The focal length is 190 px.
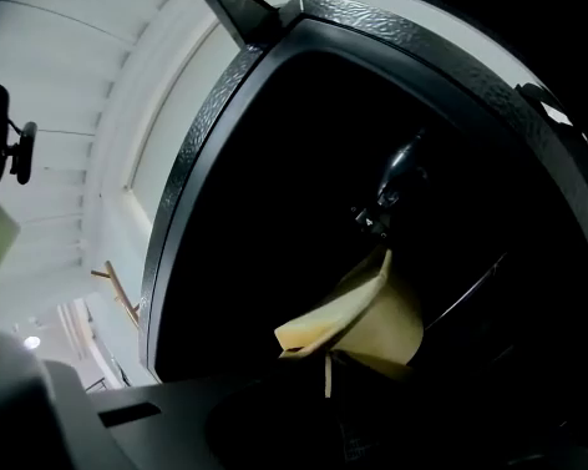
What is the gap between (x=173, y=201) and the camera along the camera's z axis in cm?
10.6

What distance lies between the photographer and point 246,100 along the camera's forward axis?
0.081 m

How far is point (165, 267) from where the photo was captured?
0.121 meters

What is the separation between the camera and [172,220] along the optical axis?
110 mm

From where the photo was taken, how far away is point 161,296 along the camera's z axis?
0.431ft

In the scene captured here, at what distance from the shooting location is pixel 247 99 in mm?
81
